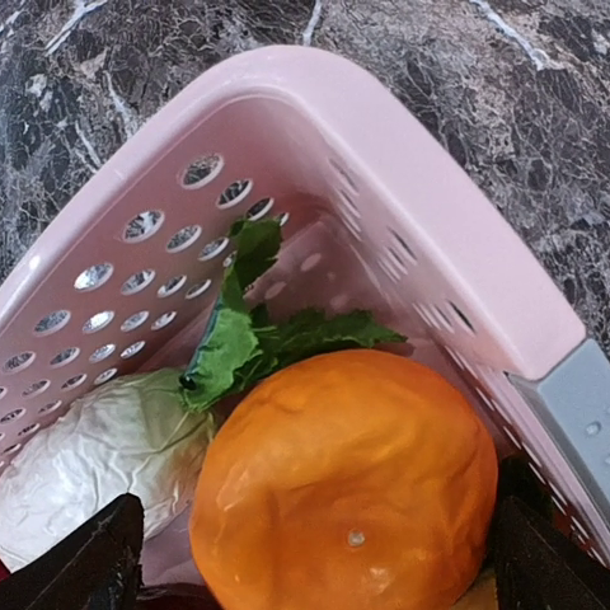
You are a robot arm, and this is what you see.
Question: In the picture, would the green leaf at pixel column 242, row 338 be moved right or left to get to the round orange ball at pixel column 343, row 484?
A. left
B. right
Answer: B.

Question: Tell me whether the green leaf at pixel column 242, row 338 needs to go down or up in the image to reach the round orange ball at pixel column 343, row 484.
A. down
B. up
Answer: A.

